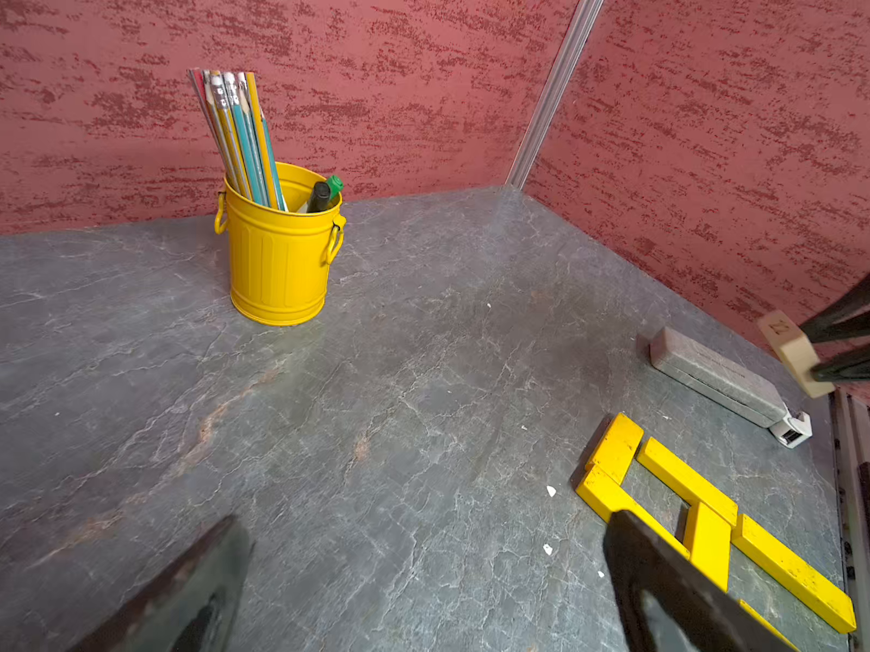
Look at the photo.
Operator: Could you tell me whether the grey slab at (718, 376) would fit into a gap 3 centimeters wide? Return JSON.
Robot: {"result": false}
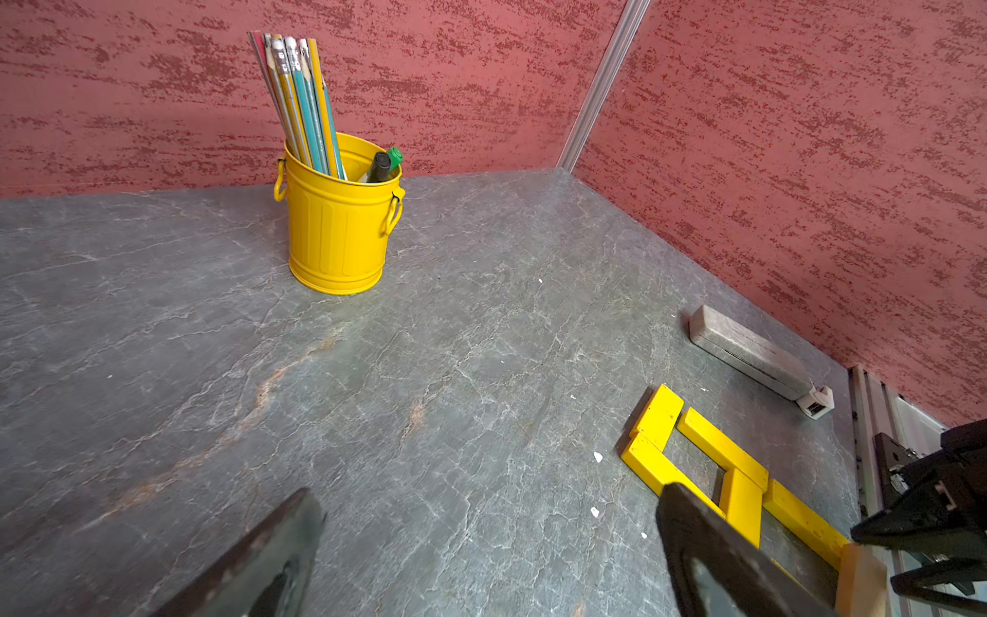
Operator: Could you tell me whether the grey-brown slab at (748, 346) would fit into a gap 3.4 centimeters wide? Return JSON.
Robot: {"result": false}
